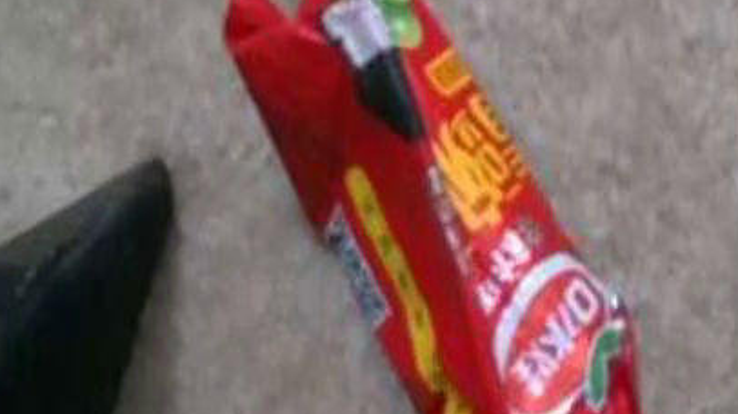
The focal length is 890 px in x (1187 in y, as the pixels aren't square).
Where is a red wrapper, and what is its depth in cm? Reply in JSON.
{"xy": [506, 338], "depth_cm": 11.9}
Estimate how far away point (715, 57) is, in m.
0.161
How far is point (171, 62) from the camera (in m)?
0.146
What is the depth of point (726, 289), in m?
0.144
